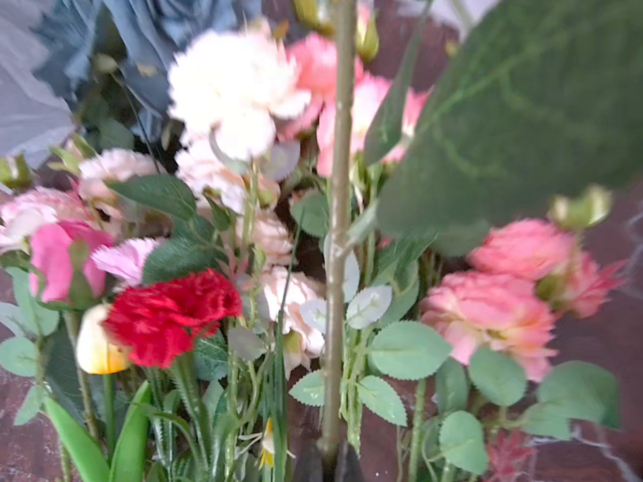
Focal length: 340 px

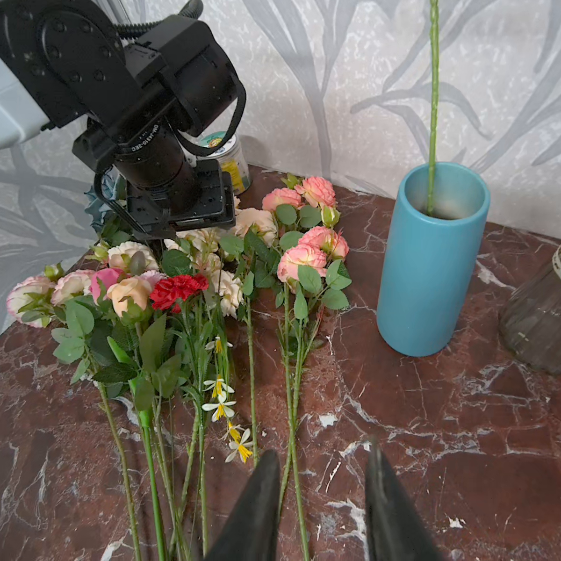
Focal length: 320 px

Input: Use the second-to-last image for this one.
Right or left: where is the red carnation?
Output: left
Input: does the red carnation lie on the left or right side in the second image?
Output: left
